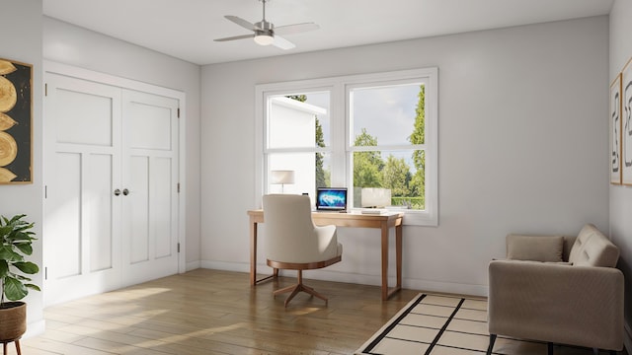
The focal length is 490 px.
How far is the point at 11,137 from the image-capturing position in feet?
11.3

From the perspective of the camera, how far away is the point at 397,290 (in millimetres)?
4918

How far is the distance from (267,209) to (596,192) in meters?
2.92

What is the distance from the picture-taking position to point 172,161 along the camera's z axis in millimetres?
5762

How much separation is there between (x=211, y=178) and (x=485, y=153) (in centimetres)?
324

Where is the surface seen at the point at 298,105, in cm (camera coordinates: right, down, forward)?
(-20, -85, 577)

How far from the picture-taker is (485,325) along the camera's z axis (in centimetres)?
372

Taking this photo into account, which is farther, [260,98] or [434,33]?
[260,98]

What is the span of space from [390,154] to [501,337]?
89.5 inches

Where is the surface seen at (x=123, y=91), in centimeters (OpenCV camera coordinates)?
(-198, -89, 510)

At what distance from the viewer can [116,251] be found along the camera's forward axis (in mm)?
5020

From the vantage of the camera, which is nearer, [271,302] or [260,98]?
[271,302]

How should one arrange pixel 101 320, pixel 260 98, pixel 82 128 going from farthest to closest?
1. pixel 260 98
2. pixel 82 128
3. pixel 101 320

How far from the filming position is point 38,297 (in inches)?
140

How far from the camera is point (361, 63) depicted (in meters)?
5.28

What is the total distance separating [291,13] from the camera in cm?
424

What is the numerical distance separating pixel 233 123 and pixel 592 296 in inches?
170

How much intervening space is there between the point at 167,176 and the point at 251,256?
1439mm

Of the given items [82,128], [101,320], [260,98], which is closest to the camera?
[101,320]

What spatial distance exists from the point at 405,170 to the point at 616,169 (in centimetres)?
196

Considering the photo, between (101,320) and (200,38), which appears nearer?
(101,320)

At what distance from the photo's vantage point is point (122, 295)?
4.77 metres

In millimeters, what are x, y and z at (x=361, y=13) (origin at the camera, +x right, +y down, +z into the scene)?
(396, -1419, 4270)
